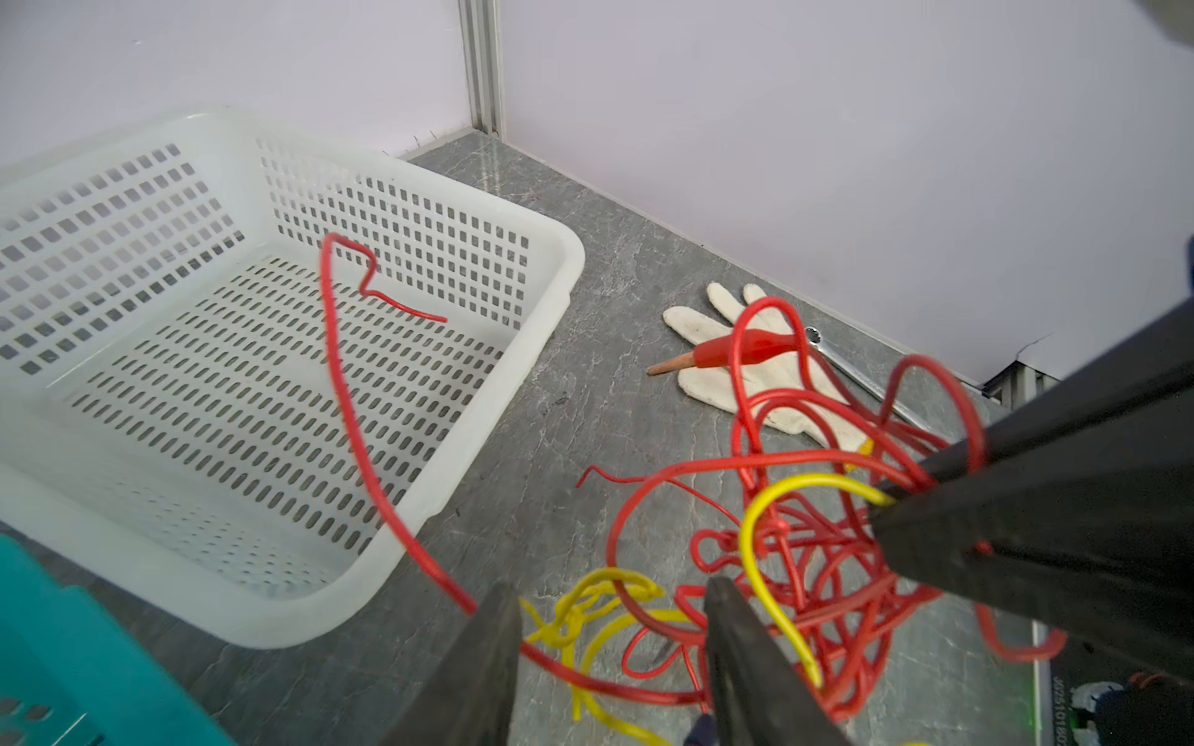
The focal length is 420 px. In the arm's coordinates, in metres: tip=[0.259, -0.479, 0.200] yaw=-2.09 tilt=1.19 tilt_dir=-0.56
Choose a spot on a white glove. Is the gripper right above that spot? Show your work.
White glove: pixel (706, 384)
Spot straight below the gripper: (564, 697)
Gap right in the image ≈ 0.111 m
Gap up in the image ≈ 0.203 m
Image right, in the arm's axes = (cos(yaw), sin(yaw)) = (cos(-2.09), sin(-2.09)) = (-0.496, -0.868)
Image up, in the arm's axes = (-sin(yaw), cos(yaw)) = (0.868, -0.496)
Move = gap right × image right + gap up × image up = 0.111 × (-0.496, -0.868) + 0.203 × (0.868, -0.496) = (0.121, -0.197) m
Target = tip + move = (0.259, -0.479) + (0.121, -0.197) = (0.380, -0.676) m
Distance to move = √(0.121² + (-0.197)²) = 0.231 m
Lined up (within 0.02 m)? 0.231 ≥ 0.02, so no
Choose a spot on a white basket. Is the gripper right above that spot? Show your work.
White basket: pixel (180, 472)
Spot straight below the gripper: (564, 697)
Gap right in the image ≈ -0.247 m
Gap up in the image ≈ 0.106 m
Image right, in the arm's axes = (cos(yaw), sin(yaw)) = (cos(-2.09), sin(-2.09)) = (-0.496, -0.868)
Image up, in the arm's axes = (-sin(yaw), cos(yaw)) = (0.868, -0.496)
Move = gap right × image right + gap up × image up = -0.247 × (-0.496, -0.868) + 0.106 × (0.868, -0.496) = (0.215, 0.162) m
Target = tip + move = (0.259, -0.479) + (0.215, 0.162) = (0.474, -0.317) m
Distance to move = √(0.215² + 0.162²) = 0.269 m
Lined up (within 0.02 m)? 0.269 ≥ 0.02, so no
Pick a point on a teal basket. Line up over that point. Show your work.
Teal basket: pixel (109, 695)
Spot straight below the gripper: (564, 697)
Gap right in the image ≈ -0.144 m
Gap up in the image ≈ -0.008 m
Image right, in the arm's axes = (cos(yaw), sin(yaw)) = (cos(-2.09), sin(-2.09)) = (-0.496, -0.868)
Image up, in the arm's axes = (-sin(yaw), cos(yaw)) = (0.868, -0.496)
Move = gap right × image right + gap up × image up = -0.144 × (-0.496, -0.868) + (-0.008) × (0.868, -0.496) = (0.064, 0.129) m
Target = tip + move = (0.259, -0.479) + (0.064, 0.129) = (0.323, -0.350) m
Distance to move = √(0.064² + 0.129²) = 0.144 m
Already lined up (within 0.02 m)? 0.144 ≥ 0.02, so no
